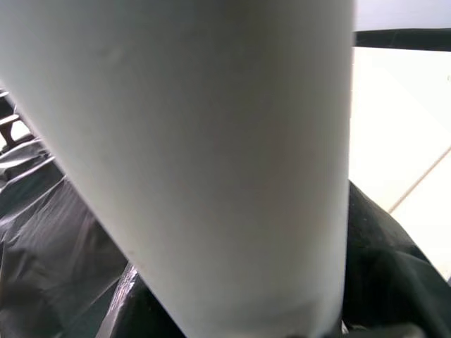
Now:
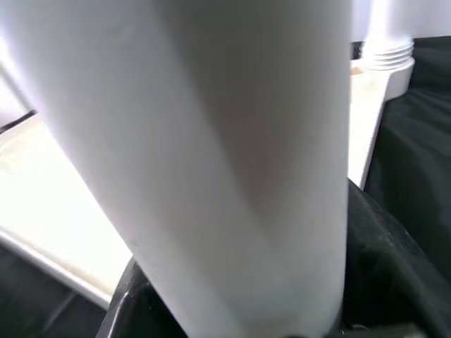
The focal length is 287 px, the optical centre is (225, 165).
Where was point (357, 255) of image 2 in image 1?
on the gripper
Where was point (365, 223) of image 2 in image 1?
on the gripper
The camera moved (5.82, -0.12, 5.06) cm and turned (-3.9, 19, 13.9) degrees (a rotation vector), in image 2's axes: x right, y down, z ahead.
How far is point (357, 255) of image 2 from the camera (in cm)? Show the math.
Same point in image 1: it moves with the camera, so can't triangulate
Depth ≈ 6.0 cm
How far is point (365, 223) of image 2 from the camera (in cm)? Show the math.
Same point in image 1: it moves with the camera, so can't triangulate
Depth ≈ 6.3 cm
